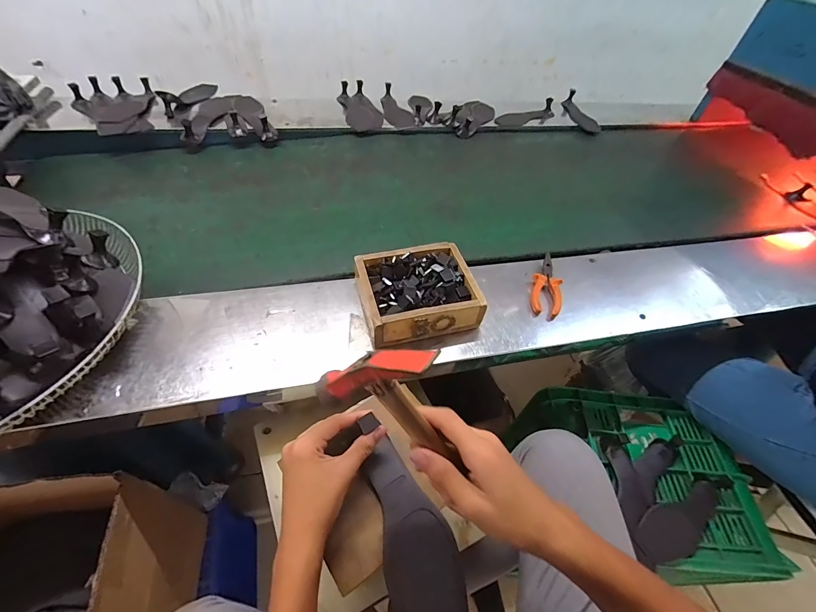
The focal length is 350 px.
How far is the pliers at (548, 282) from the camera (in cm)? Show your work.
Edges: (549, 253), (548, 319)
True size across the view ≈ 12.1 cm
Size in the image = √((549 - 548)² + (319 - 253)²) = 66 px
Depth = focal length × true size / size in the image = 350 × 12.1 / 66 = 64.2 cm
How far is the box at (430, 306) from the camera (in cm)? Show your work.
Edges: (360, 305), (476, 282)
True size across the view ≈ 19.5 cm
Size in the image = √((476 - 360)² + (305 - 282)²) = 118 px
Depth = focal length × true size / size in the image = 350 × 19.5 / 118 = 57.8 cm
